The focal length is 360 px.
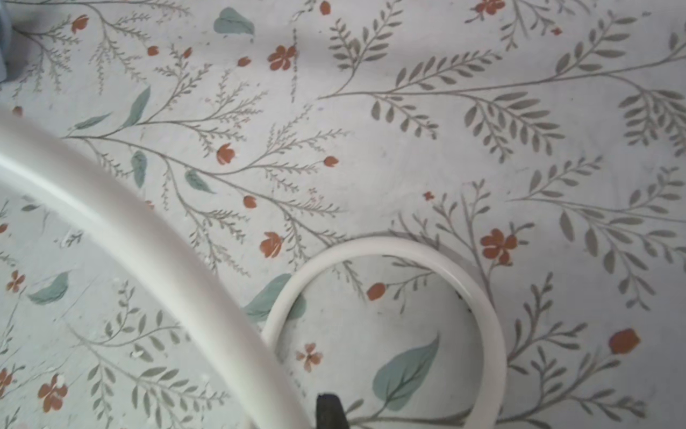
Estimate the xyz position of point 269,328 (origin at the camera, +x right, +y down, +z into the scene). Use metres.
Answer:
(-0.032, 0.046, 0.154)

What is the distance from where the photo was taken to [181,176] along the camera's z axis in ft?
0.63

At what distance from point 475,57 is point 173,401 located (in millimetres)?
205

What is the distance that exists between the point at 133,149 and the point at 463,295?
7.56 inches

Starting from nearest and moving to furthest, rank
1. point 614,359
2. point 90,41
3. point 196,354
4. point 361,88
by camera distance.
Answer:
point 614,359 < point 196,354 < point 361,88 < point 90,41

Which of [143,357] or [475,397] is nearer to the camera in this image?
[475,397]

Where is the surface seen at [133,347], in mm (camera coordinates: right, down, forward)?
(-103, 61, 166)

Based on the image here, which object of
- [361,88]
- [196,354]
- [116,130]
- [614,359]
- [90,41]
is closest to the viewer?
[614,359]

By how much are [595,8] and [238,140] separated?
17.9 centimetres

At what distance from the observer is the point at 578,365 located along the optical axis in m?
0.14

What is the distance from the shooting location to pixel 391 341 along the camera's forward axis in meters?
0.15

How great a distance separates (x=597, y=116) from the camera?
0.531 ft

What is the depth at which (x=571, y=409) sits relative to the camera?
13.3 cm

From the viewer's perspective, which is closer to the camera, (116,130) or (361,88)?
(361,88)

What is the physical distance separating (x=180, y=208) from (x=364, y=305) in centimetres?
10.7

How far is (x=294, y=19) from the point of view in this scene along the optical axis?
0.21 meters

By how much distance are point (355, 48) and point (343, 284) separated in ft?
0.39

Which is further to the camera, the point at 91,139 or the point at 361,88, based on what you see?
the point at 91,139

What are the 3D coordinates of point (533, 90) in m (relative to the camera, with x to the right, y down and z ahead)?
(0.083, -0.052, 0.170)

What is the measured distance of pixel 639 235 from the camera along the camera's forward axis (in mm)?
146

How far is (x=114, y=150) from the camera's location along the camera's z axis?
0.20 m

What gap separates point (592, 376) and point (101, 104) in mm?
283

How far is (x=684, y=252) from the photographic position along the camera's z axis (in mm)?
142
